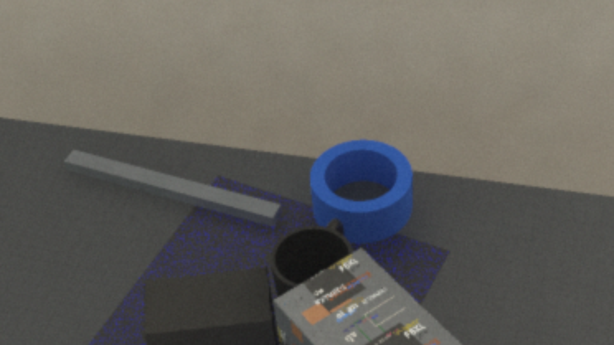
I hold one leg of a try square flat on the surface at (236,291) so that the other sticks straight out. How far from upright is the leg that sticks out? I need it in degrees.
0

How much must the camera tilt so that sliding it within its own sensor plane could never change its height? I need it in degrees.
45

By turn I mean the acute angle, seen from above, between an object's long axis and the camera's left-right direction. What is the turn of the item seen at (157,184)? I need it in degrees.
23

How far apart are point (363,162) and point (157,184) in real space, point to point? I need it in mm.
230

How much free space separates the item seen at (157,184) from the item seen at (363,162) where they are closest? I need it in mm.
34

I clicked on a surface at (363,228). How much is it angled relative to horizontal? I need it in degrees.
90

